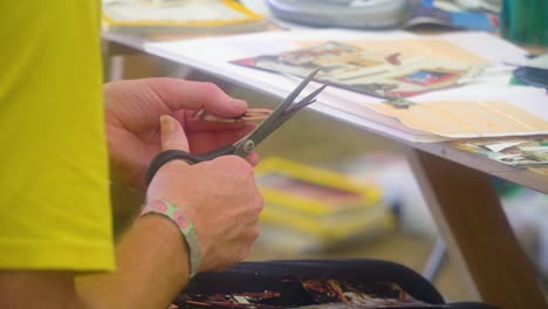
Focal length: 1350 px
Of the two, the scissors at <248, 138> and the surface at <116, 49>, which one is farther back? The surface at <116, 49>.
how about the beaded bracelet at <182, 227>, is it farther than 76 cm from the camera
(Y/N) Y.
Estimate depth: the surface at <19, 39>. 90.4 cm.
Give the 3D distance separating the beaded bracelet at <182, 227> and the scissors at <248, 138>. 14.4 cm.
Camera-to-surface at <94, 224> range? 93.1 cm.
